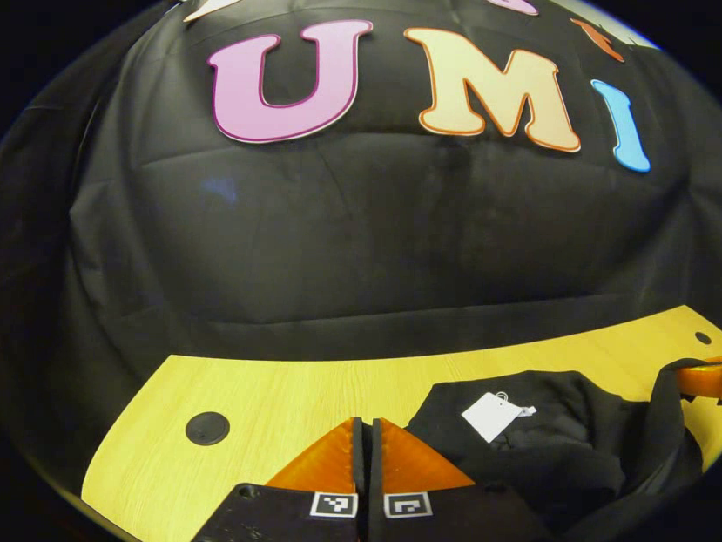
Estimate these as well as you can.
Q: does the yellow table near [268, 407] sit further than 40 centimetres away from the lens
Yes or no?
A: No.
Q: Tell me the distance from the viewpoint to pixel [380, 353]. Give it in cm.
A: Around 49.4 centimetres.
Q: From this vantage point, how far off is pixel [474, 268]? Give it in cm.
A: Around 43.1 centimetres.
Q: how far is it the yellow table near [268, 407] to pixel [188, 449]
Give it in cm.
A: Around 9.5 centimetres.
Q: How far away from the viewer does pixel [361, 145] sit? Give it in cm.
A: Around 37.1 centimetres.
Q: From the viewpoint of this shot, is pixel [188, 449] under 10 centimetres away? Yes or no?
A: No.
